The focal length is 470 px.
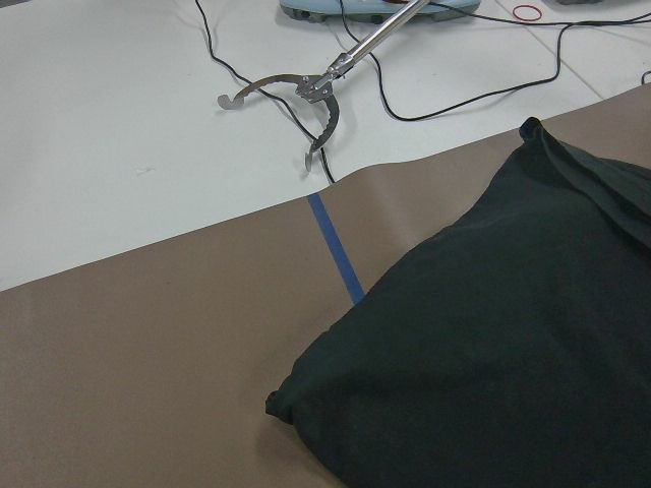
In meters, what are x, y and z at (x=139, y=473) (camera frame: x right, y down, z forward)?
(-0.113, 0.138, 0.286)

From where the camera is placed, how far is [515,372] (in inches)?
11.62

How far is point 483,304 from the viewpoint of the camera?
0.308m

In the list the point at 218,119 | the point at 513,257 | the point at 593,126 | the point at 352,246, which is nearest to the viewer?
the point at 513,257

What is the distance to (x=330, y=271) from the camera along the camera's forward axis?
13.95 inches

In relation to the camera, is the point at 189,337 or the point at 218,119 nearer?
the point at 189,337

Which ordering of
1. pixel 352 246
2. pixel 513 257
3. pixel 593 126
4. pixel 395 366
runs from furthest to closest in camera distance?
pixel 593 126, pixel 352 246, pixel 513 257, pixel 395 366

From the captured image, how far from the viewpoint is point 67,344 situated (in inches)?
13.22

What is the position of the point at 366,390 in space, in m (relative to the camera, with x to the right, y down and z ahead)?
(0.024, 0.087, 0.285)

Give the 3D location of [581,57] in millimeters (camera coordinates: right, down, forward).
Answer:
(345, -256, 638)

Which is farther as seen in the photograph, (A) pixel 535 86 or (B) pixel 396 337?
(A) pixel 535 86

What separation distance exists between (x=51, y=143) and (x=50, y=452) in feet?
1.442

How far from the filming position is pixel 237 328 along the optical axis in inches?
13.14

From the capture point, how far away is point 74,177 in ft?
1.858

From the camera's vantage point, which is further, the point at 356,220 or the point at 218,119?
the point at 218,119

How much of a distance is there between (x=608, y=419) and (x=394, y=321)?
140mm

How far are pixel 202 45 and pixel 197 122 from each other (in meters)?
0.171

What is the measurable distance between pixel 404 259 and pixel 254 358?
12.5 cm

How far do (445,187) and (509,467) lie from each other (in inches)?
8.40

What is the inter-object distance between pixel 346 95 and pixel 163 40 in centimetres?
31.2

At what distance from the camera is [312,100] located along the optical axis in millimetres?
590

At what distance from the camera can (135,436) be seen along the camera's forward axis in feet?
0.978

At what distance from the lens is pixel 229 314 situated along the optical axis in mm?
340
